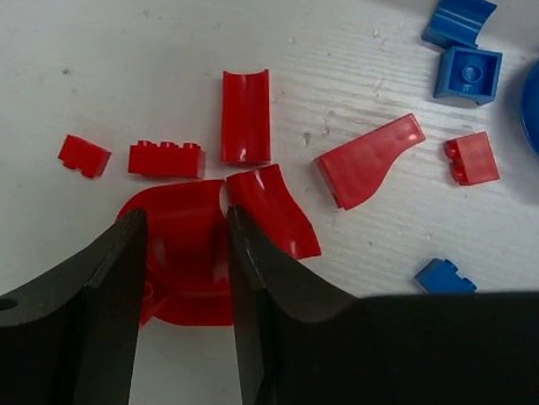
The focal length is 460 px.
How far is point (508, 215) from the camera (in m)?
0.15
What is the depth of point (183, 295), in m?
0.15
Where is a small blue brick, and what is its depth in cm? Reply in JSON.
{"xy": [461, 14], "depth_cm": 15.0}
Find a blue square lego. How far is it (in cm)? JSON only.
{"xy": [470, 72], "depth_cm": 14.7}
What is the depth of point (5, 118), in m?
0.18
